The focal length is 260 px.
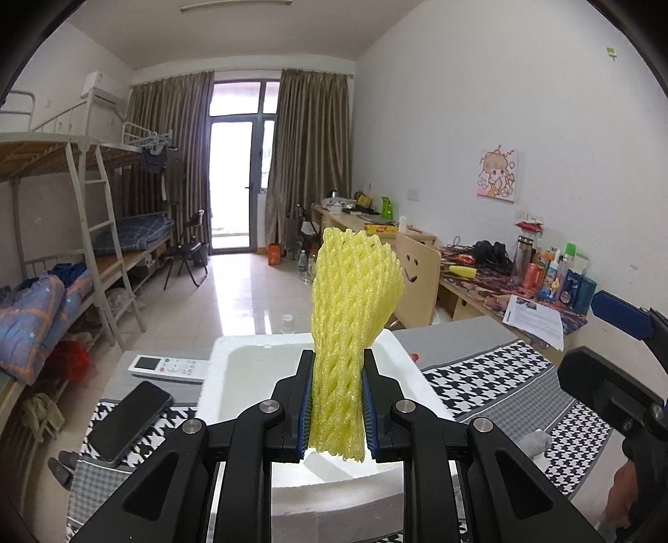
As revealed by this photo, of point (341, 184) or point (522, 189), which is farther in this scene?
point (341, 184)

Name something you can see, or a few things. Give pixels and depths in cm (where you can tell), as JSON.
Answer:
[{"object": "black phone", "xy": [129, 422]}, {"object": "white remote", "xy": [167, 367], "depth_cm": 35.4}, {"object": "yellow foam net", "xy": [351, 317]}, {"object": "table", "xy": [492, 379], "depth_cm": 40.8}, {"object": "white foam box", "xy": [254, 376], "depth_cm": 23.6}]

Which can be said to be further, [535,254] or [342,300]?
[535,254]

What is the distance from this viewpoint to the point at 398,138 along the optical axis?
210.1cm

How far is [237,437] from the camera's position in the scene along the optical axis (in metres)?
0.06

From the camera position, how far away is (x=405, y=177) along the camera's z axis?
2.10 metres

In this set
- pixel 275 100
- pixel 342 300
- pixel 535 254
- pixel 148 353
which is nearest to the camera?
pixel 342 300

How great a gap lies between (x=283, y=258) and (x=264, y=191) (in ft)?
3.32

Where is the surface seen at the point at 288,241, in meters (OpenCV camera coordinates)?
(-0.610, -0.634, 3.194)

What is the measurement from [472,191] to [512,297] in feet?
2.88

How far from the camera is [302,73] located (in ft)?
8.51

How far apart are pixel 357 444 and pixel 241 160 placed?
12.369 feet

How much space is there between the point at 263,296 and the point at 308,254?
0.83 metres

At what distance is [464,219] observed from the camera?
146.8cm

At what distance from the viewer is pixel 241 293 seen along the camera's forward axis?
235.1 centimetres

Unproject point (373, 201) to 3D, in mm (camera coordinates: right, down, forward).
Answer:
(422, -1001, 2751)

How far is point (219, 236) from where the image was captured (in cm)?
340.6

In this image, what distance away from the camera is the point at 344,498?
0.10m
